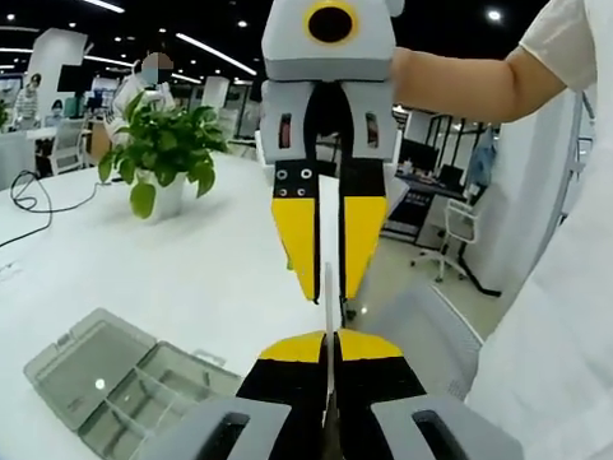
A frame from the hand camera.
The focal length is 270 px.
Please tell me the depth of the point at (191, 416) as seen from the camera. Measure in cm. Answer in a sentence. The camera is separated from the point at (191, 416) by 5.0 cm.
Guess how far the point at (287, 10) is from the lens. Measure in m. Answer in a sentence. In this image, the depth of the point at (287, 10) is roughly 0.102 m.
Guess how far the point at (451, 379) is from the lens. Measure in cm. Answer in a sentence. In camera coordinates, the point at (451, 379) has a depth of 18.3 cm.
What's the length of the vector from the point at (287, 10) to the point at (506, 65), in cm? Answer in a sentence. The real-world distance between the point at (287, 10) and the point at (506, 65) is approximately 31.3 cm.
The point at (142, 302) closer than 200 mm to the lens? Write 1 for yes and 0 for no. 0
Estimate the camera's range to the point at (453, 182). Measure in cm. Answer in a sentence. Measured from the camera, the point at (453, 182) is 303.3 cm away.
